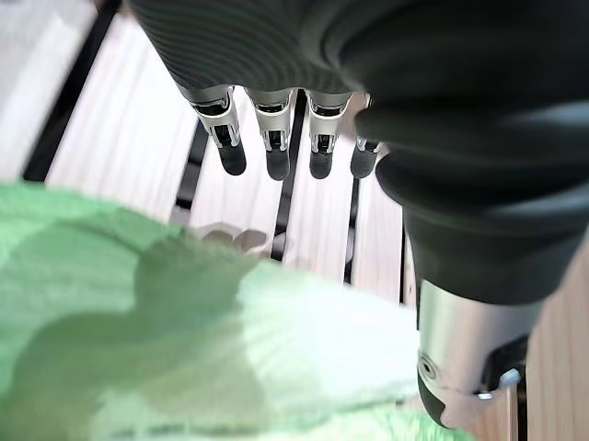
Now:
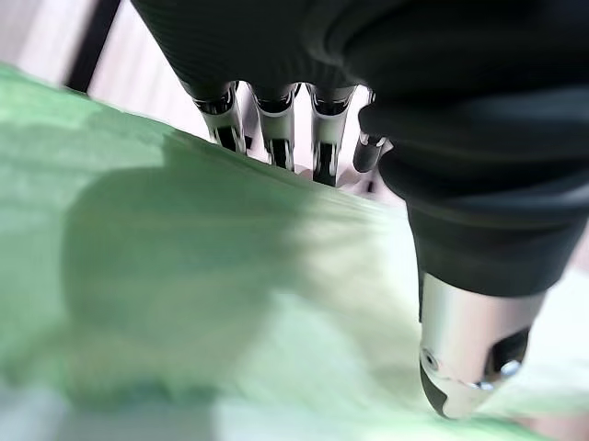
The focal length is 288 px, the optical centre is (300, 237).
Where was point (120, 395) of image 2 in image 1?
out of view
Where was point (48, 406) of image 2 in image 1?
out of view
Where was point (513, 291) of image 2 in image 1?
on the gripper
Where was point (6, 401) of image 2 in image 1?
out of view
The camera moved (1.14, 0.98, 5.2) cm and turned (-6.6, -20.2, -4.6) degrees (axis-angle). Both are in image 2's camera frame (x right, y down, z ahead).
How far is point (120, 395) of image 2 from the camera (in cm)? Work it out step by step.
Same point in image 1: out of view, so can't triangulate
Estimated depth ~ 10.5 cm
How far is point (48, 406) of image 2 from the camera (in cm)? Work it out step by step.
Same point in image 1: out of view, so can't triangulate
Estimated depth ~ 9.7 cm
